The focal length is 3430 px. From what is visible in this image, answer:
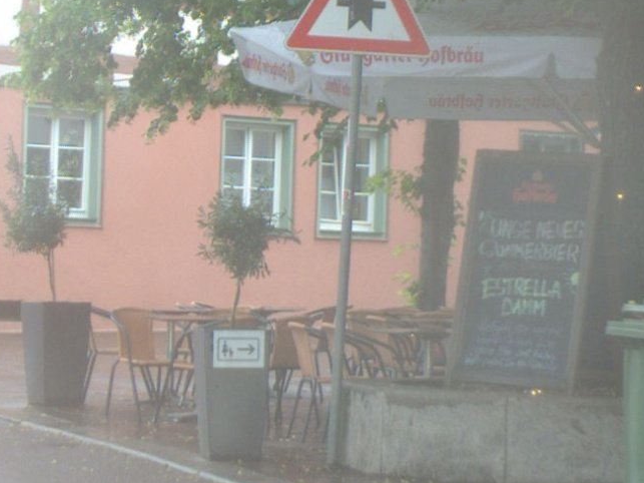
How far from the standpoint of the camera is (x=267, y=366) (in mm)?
19740

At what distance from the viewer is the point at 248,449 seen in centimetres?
1970

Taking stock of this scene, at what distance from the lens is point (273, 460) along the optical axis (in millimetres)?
19513

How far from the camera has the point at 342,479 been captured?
18.9m

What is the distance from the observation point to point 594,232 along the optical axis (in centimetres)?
1882

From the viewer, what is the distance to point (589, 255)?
18870 millimetres

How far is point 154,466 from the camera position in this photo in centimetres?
1943
